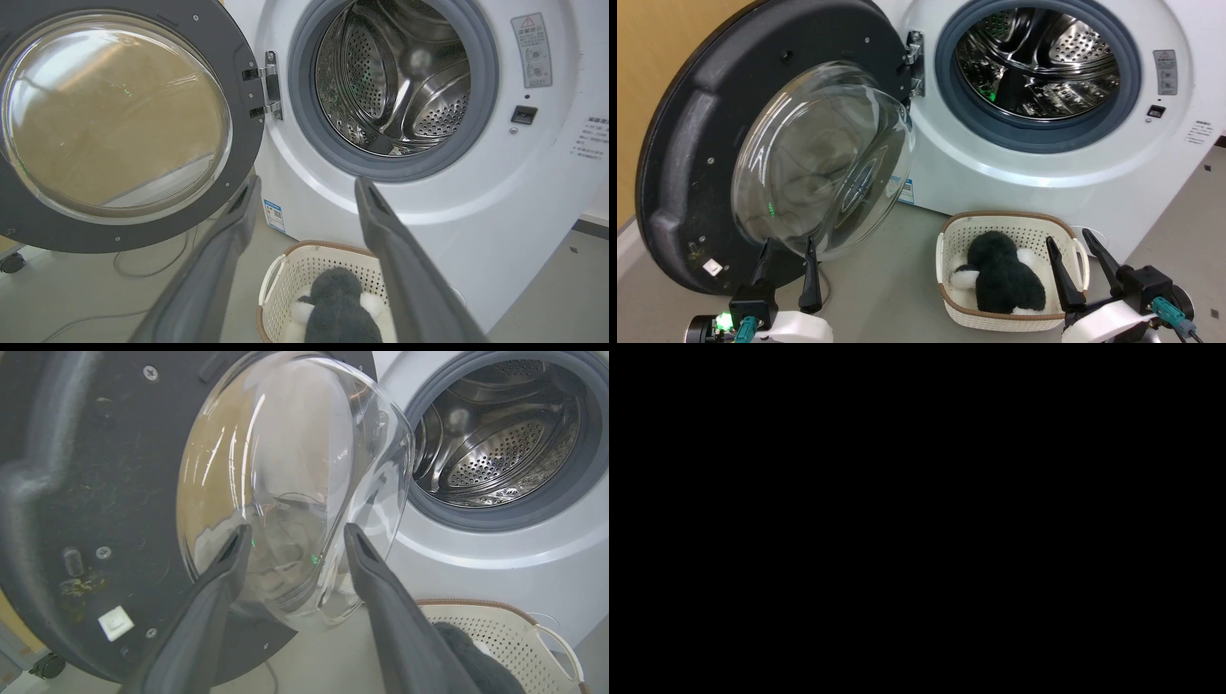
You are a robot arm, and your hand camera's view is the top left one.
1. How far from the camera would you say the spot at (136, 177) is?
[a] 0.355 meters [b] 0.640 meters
a
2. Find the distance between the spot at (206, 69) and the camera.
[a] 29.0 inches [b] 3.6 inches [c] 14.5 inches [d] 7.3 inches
c
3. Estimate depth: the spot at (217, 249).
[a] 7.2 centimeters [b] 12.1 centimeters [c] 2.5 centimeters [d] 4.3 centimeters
a
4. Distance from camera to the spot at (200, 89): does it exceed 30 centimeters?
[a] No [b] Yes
b
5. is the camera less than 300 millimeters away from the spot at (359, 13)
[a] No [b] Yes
a
